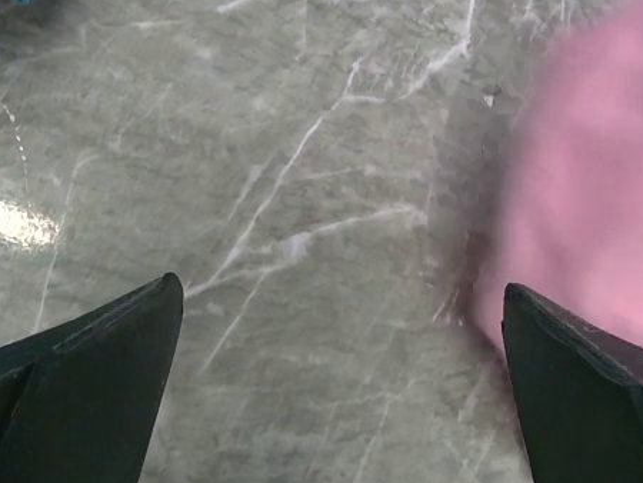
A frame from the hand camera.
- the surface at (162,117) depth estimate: 11 inches
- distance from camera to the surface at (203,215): 11 inches
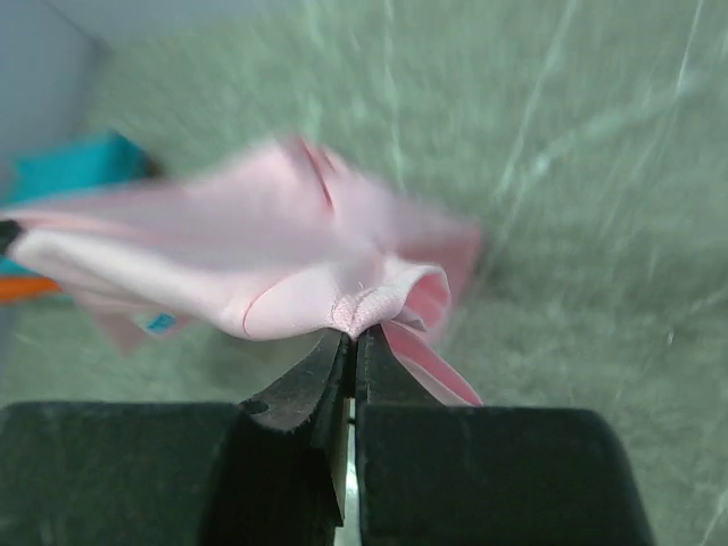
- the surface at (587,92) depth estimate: 17 inches
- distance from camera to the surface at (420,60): 20 inches
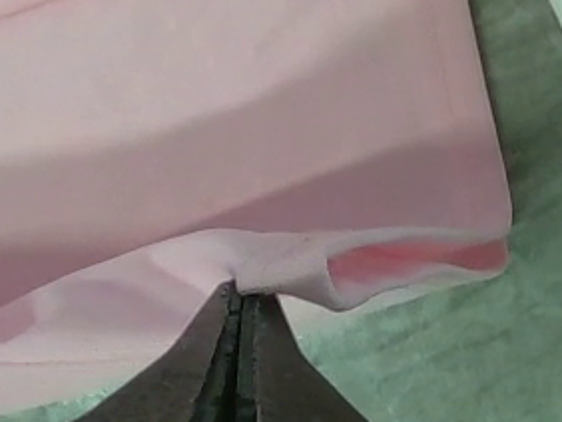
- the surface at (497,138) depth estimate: 9 inches
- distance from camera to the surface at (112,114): 10 inches
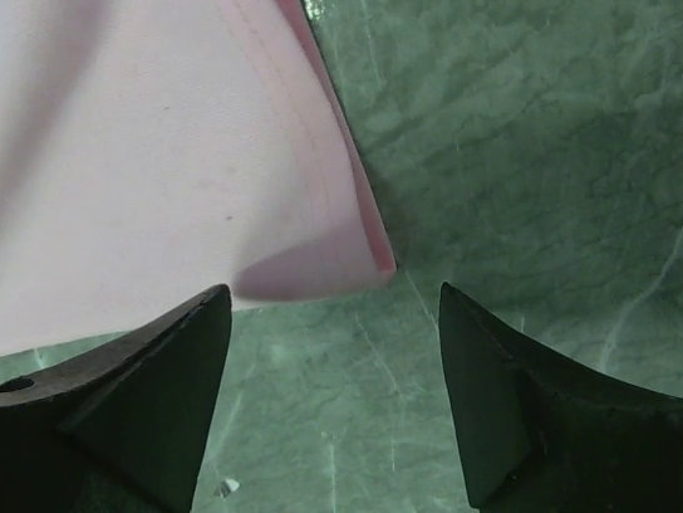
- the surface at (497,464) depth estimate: 4 inches
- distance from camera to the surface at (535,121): 5 inches
